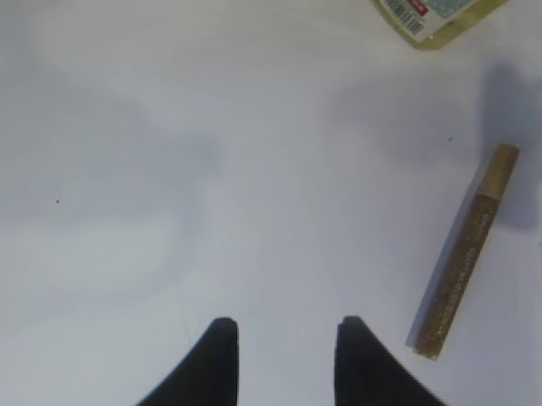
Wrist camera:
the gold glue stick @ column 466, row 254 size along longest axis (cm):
12.9
